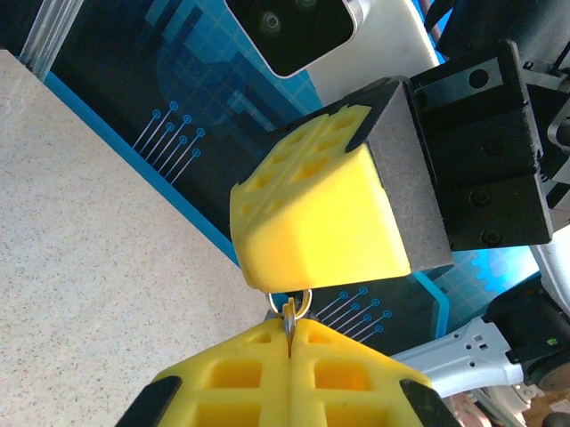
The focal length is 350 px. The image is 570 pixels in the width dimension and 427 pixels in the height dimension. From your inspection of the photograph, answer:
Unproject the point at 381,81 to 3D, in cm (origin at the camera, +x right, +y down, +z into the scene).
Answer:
(3.5, -4.7, 12.4)

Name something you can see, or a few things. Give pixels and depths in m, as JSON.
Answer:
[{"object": "key", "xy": [289, 322], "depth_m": 0.084}]

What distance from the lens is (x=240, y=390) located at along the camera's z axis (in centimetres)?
6.0

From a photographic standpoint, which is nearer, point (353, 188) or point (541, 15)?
point (353, 188)

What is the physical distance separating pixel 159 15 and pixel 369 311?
2.330 feet

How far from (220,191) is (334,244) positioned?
0.66 m

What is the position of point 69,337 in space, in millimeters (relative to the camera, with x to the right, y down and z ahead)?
(-247, 143, 394)

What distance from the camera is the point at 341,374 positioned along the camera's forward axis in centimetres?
7.1

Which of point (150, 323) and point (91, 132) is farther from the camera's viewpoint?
point (91, 132)

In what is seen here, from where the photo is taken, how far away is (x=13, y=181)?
47.7 cm

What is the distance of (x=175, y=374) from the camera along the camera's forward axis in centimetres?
6.4

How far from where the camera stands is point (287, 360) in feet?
0.23

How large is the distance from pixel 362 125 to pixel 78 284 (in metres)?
0.47

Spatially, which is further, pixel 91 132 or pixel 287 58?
pixel 91 132

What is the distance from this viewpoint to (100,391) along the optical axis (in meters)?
0.38

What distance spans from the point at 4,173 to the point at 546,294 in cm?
69.3

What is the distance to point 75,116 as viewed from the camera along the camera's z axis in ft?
2.16

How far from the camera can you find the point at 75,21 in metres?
0.67
